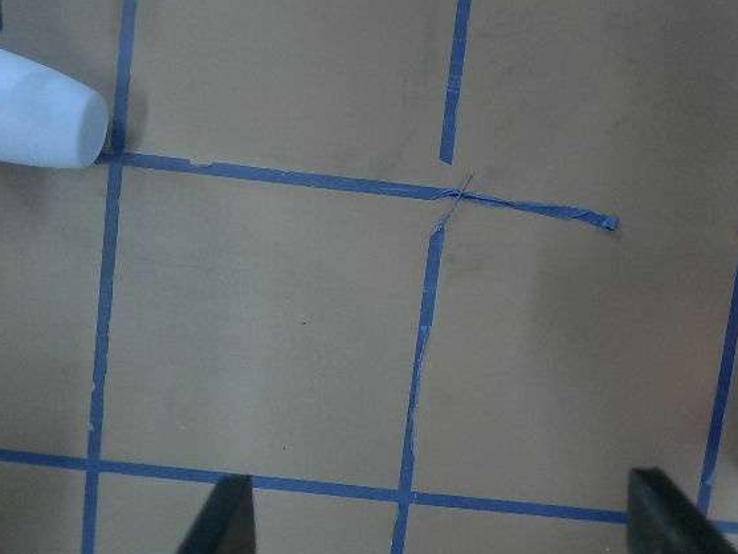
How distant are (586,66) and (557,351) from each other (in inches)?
8.53

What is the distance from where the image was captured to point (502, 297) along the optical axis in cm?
47.1

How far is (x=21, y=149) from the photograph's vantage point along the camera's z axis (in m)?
0.410

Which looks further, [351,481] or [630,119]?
[351,481]

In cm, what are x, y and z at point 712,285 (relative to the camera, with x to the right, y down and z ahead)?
(26.5, 0.7, 46.6)

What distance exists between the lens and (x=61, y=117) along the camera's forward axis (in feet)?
1.334

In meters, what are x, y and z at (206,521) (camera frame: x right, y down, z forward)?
(-0.033, 0.049, 0.125)

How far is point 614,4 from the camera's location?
444 millimetres

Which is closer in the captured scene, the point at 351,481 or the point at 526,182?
the point at 526,182

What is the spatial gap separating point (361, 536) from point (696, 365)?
0.974 feet

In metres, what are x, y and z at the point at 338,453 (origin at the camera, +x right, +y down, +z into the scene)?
(-0.024, 0.139, 0.488)

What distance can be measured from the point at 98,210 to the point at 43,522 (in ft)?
0.832

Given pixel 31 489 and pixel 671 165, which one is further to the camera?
pixel 31 489

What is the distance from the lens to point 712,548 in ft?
0.361

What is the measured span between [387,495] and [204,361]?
178 millimetres

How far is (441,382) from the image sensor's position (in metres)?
0.480

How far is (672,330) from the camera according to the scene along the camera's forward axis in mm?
471

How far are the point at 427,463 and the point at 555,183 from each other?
0.239 metres

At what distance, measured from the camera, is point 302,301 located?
474 mm

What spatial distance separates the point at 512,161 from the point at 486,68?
0.071 m

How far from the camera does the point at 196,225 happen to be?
0.470 m
